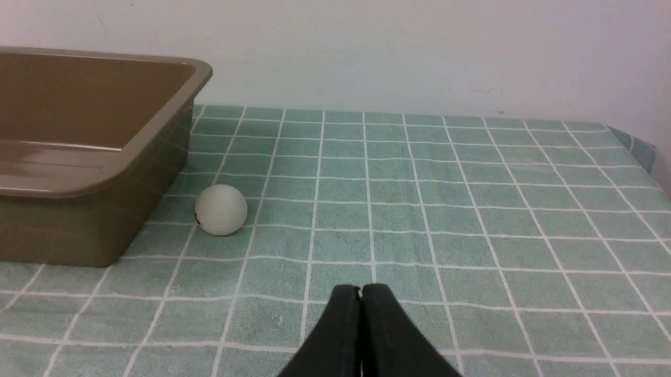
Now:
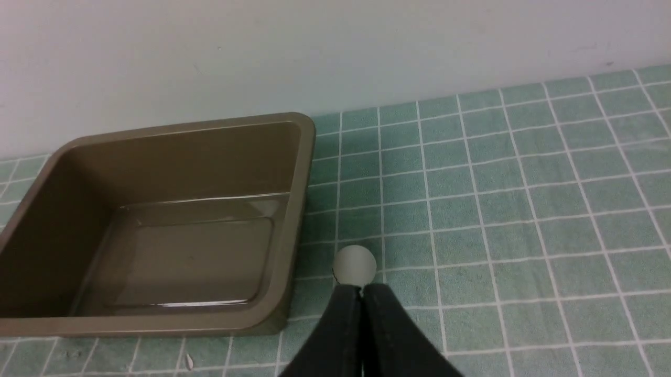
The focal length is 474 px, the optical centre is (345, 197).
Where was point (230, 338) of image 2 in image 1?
[41, 266]
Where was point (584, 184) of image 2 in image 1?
[471, 185]
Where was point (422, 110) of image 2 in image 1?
[328, 117]
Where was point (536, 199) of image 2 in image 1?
[424, 190]
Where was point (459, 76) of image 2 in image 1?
[367, 92]
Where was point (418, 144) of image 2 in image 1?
[318, 139]
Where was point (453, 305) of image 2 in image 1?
[324, 261]
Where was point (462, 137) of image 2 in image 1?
[362, 140]
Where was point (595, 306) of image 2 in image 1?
[472, 275]
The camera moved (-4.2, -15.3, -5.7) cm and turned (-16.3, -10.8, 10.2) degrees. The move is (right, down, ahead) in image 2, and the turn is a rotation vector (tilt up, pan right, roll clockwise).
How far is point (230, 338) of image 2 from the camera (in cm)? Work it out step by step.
Same point in image 1: (41, 266)
Lens distortion: small
With the camera's turn undone = (41, 266) rotated by (16.3, 10.8, -10.2) degrees = (161, 171)
Shift in y = 171 - 338 = -167 px
Pixels from centre = 171 - 197 = -26 px
Depth = (focal length * move down - pixels from centre * move ahead) / shift = (474 * (-15.3) - (-26) * (-5.7)) / (-167) = (-7252.2 - 148.2) / (-167) = -7400.4 / (-167) = 44.3 cm
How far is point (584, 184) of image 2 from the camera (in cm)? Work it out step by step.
Same point in image 1: (471, 185)
Lens distortion: small
With the camera's turn undone = (471, 185) rotated by (16.3, 10.8, -10.2) degrees = (566, 5)
Shift in y = 5 - 184 = -179 px
Pixels from centre = 5 - 197 = -192 px
Depth = (focal length * move down - pixels from centre * move ahead) / shift = (474 * (-15.3) - (-192) * (-5.7)) / (-179) = (-7252.2 - 1094.4) / (-179) = -8346.6 / (-179) = 46.6 cm
